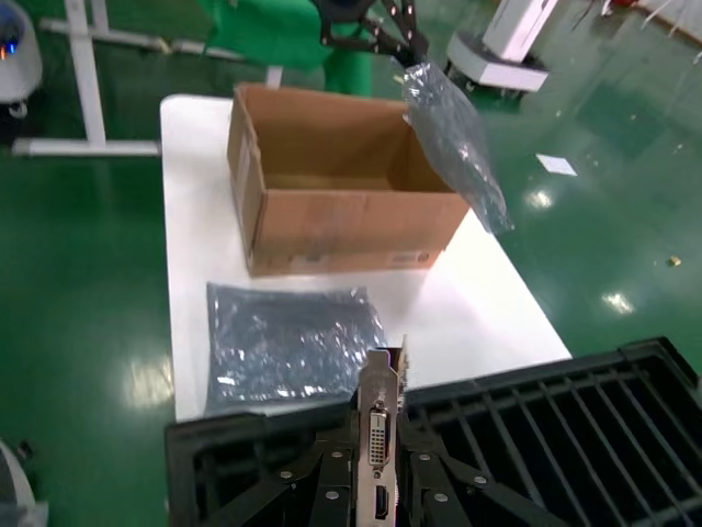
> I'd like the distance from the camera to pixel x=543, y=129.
310.6 cm
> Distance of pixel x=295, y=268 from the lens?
61.8 cm
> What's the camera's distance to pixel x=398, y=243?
64.5 cm
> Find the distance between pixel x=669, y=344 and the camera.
53.2 cm
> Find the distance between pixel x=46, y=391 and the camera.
106.8 cm
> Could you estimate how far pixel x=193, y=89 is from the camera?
216.3 cm
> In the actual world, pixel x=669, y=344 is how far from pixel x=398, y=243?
37.1 cm
